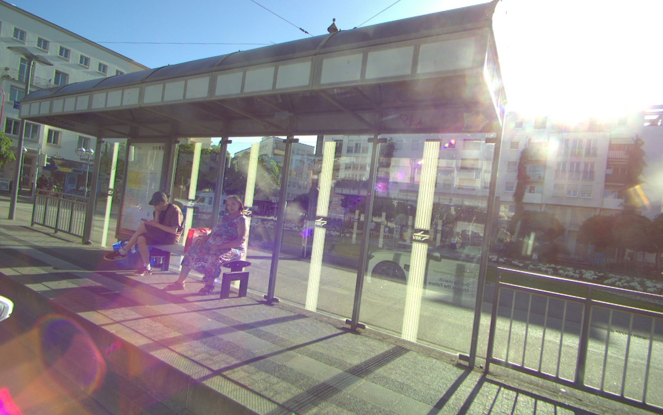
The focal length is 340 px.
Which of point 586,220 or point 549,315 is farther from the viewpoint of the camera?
point 586,220

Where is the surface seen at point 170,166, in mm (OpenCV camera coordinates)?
(-2834, -852, 5949)

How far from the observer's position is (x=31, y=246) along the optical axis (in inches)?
239

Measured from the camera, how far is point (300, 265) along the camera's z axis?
9.73 m

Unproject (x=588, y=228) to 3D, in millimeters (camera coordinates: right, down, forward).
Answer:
(27610, 1186, 36885)

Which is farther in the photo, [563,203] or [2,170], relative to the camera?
[563,203]

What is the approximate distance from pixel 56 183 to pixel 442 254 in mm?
34597

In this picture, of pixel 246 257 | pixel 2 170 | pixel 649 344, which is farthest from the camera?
pixel 2 170

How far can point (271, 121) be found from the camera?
489 centimetres

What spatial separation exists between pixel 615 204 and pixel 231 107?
50719 millimetres

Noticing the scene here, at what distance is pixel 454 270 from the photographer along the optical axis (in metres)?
12.9

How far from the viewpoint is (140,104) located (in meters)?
4.16

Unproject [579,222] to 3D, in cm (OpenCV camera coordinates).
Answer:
(3101, 66, 4287)

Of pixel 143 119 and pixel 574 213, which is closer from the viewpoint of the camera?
pixel 143 119

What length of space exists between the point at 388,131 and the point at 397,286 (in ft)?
18.2

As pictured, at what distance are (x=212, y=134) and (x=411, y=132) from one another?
11.1 feet

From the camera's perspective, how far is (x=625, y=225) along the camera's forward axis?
25.0 meters

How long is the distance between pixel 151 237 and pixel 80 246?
3.23m

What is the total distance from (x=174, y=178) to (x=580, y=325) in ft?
28.0

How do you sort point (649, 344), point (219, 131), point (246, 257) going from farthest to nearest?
point (649, 344) → point (219, 131) → point (246, 257)

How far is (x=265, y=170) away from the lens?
72857 mm

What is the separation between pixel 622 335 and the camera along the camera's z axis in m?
6.56

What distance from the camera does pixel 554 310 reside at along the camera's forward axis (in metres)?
8.18
